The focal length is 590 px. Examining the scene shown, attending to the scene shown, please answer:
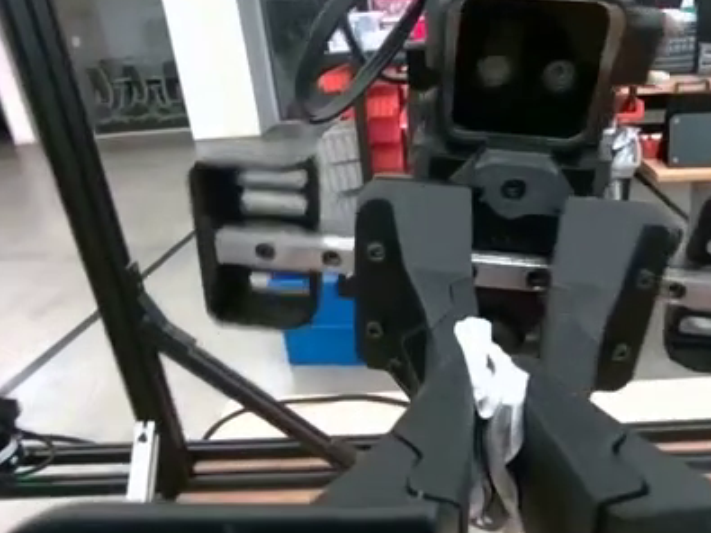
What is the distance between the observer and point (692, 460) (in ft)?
2.037

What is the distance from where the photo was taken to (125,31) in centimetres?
600.1

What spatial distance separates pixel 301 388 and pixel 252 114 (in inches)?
166.84

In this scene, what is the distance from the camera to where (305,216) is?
0.624ft

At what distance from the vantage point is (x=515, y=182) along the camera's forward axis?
0.570 ft

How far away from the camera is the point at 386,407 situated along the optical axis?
0.815 metres

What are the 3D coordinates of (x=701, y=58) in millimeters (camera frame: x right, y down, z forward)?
(3012, -1820, 4760)

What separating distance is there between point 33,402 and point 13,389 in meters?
0.174

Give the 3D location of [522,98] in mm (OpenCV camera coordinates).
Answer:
(52, -52, 175)

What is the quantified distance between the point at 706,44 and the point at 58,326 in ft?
17.636

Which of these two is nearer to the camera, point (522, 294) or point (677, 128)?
point (522, 294)

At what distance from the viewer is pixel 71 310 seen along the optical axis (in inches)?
131.81

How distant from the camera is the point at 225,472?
2.378 ft

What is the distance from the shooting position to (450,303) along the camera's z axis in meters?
0.141

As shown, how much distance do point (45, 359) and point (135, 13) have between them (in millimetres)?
4256

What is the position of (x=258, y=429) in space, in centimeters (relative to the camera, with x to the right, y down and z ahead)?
(-12.8, 21.9, 79.4)

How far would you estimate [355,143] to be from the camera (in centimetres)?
271.0

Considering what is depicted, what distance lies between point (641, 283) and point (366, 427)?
2.178 feet

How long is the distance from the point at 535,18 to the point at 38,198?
6188 millimetres

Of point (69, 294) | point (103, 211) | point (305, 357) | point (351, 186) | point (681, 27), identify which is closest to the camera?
point (103, 211)

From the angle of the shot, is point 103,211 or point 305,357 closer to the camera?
point 103,211

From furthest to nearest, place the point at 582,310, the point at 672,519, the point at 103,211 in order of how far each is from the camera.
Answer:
the point at 103,211
the point at 582,310
the point at 672,519

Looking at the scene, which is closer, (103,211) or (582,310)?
(582,310)
